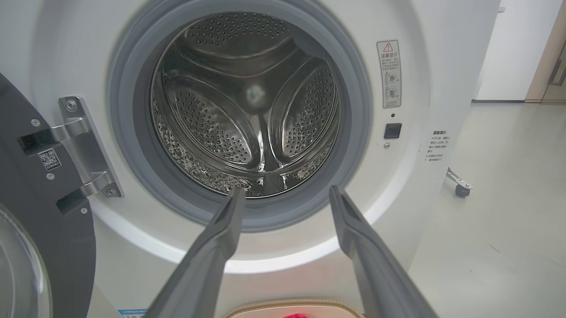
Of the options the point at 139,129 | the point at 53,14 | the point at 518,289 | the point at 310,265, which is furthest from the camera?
the point at 518,289

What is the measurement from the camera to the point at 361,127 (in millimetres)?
303

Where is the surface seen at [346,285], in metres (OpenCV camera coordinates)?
(0.130, 0.240, 0.441)

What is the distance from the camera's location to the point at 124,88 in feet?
0.869

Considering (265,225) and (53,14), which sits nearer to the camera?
(53,14)

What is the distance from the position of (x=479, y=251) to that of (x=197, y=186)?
103.6cm

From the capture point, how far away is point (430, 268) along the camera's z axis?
699 millimetres

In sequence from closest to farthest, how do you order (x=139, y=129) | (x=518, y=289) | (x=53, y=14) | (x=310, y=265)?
(x=53, y=14) < (x=139, y=129) < (x=310, y=265) < (x=518, y=289)

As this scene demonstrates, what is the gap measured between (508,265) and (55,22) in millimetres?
1302

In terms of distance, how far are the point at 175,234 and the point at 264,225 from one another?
0.151 metres

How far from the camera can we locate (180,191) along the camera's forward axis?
34.0cm

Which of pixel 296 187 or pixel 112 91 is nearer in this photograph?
pixel 112 91

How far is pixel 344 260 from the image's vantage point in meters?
0.400

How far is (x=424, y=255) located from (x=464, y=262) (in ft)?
0.498

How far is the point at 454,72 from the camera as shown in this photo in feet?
0.851

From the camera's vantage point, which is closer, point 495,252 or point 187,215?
point 187,215

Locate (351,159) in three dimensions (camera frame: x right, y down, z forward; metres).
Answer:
(0.102, -0.016, 0.323)

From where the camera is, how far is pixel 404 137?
1.007 ft

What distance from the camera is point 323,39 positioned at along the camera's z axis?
0.835ft

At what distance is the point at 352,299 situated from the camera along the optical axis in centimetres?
46.4

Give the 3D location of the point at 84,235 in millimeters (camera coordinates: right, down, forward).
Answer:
(-241, 79, 249)

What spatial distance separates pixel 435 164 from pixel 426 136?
0.167ft

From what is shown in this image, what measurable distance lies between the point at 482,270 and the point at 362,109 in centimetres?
84.4
